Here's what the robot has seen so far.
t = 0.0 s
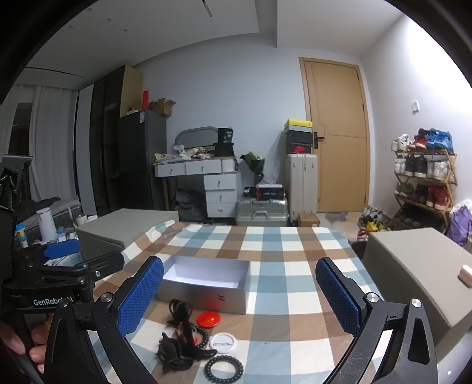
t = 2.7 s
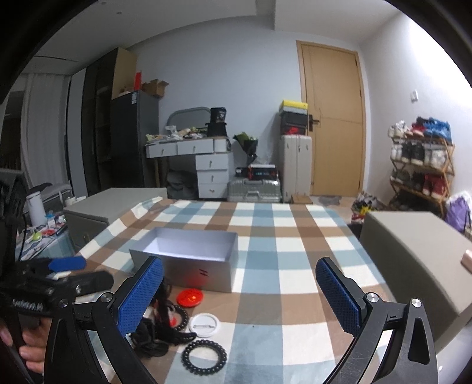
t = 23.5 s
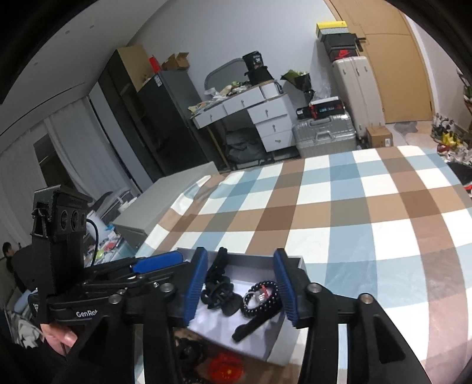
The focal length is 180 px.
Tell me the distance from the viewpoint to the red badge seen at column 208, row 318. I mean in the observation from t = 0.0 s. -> 27.0 centimetres.
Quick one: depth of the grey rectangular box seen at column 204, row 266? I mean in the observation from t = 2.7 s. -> 25.4 centimetres.
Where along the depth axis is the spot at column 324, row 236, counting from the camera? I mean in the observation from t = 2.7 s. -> 42.5 centimetres.
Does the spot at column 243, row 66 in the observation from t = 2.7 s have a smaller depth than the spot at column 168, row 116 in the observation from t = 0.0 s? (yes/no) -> Yes.
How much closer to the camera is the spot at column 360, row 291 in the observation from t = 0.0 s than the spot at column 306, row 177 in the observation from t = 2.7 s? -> 161.3 centimetres.
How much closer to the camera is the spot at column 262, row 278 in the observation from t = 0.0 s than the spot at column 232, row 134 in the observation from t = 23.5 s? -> 153.1 centimetres.
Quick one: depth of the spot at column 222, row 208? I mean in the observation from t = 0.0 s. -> 193.4 centimetres.
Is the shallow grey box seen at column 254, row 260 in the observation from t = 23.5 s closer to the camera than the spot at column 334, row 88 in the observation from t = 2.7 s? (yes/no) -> Yes.
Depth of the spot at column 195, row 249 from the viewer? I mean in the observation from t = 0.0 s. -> 54.4 centimetres.
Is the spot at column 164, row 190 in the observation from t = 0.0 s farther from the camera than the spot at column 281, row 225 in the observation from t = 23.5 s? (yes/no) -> Yes.
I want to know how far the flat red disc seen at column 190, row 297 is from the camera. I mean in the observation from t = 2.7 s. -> 24.8 centimetres.
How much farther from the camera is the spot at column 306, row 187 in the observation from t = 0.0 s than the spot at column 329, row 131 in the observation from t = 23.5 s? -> 57.9 centimetres.
